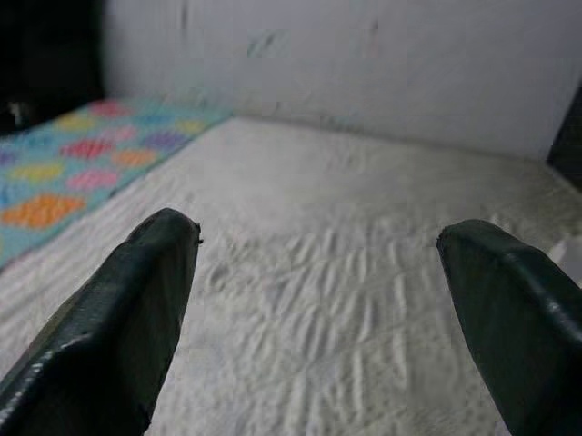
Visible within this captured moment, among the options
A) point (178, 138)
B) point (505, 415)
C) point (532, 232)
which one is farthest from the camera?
point (178, 138)

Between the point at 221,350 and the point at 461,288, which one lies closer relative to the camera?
the point at 461,288

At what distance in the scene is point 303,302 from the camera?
0.638m

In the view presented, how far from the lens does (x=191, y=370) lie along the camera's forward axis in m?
0.505

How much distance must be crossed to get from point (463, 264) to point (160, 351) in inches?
2.85

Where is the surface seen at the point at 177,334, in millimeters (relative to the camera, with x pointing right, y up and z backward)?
(-27, -29, -89)

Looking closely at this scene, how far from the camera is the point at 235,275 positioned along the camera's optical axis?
0.683m

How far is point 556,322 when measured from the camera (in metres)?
0.061

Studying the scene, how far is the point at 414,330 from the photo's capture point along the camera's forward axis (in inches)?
23.92

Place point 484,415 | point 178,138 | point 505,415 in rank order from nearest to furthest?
point 505,415 < point 484,415 < point 178,138

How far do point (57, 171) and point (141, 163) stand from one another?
20.8 centimetres

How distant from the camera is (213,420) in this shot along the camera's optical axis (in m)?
0.448

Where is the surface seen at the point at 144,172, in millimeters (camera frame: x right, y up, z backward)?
(-406, 115, -1020)

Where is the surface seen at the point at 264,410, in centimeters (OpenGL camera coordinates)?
(-3.5, -24.6, -46.6)

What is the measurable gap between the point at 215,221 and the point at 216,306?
10.56 inches

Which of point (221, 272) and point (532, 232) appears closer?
point (221, 272)

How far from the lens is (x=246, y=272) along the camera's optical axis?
69.4cm

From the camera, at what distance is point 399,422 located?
1.536 ft

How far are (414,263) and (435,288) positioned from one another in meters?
0.074

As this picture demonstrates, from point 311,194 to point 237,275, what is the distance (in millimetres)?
383

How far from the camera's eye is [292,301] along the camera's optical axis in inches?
25.19

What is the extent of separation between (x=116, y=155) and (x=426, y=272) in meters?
0.911
